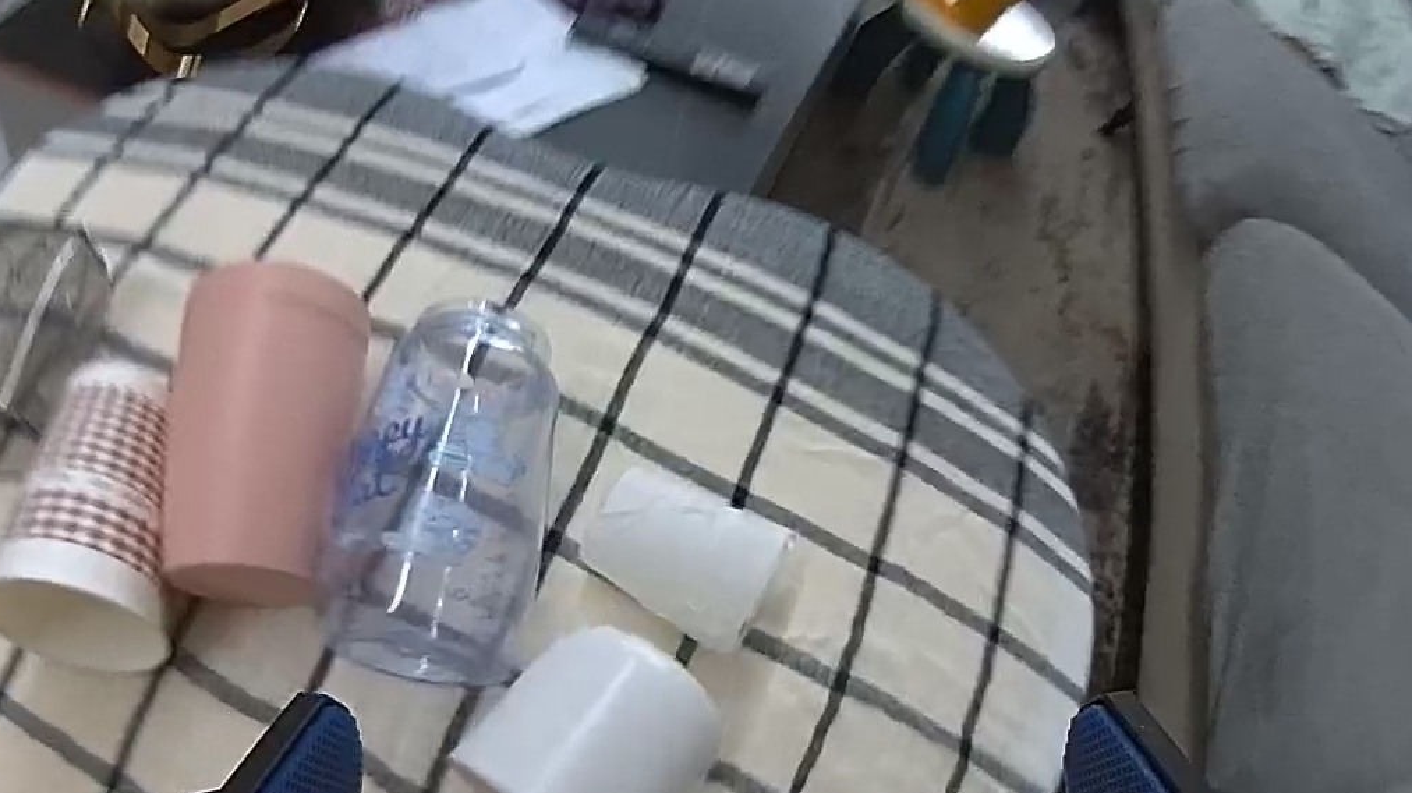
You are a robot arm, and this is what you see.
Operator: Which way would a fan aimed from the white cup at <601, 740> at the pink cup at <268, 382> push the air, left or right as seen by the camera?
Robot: left
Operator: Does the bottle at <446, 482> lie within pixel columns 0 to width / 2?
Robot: yes
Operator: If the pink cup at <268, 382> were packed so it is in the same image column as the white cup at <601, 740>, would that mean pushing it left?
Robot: no
